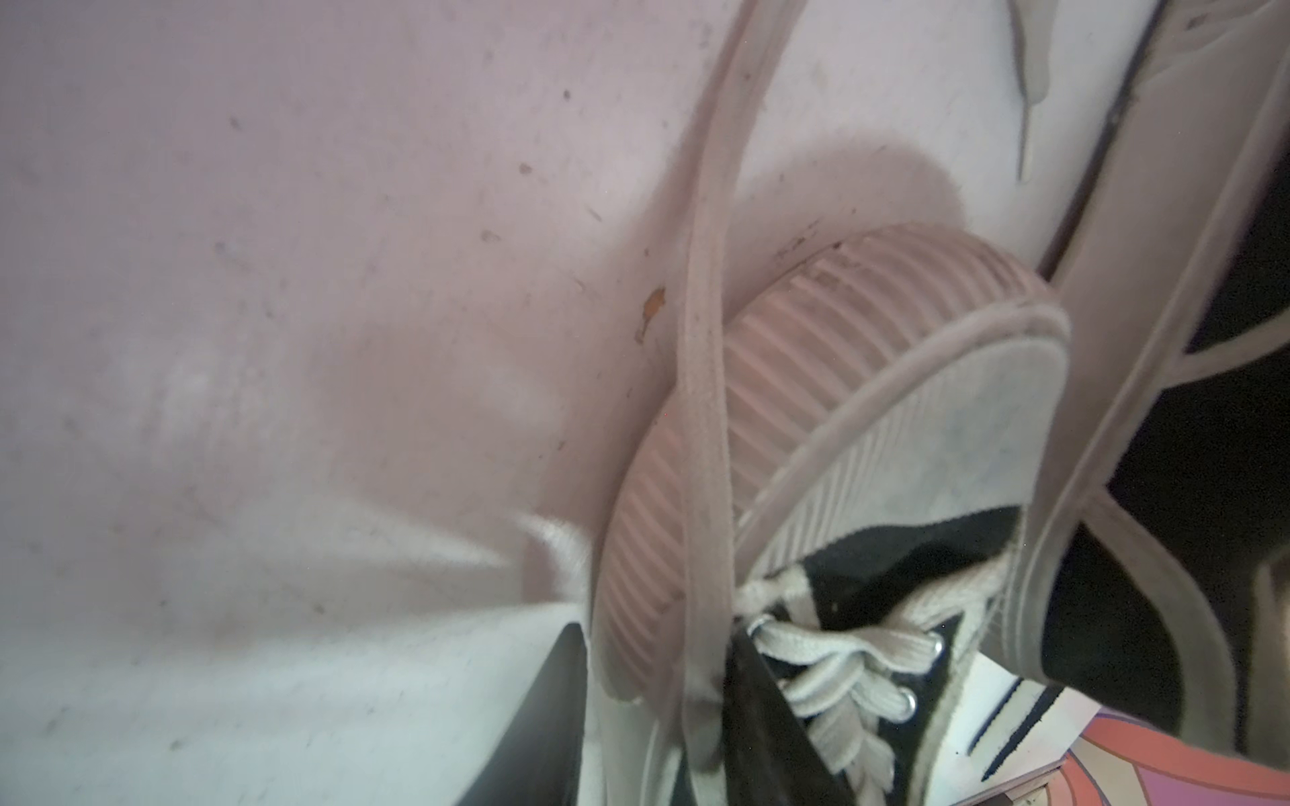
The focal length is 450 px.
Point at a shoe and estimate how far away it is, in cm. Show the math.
Position in the image: (1144, 600)
Edges: (1138, 70), (1138, 715)
Span in pixels = 715 − 70 = 645 px
Physical span ≈ 15.5 cm
Distance from the camera = focal length × physical span / span in pixels = 450 × 15.5 / 645 = 10.8 cm
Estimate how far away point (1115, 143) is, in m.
0.121
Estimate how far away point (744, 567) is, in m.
0.075
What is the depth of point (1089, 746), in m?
0.568
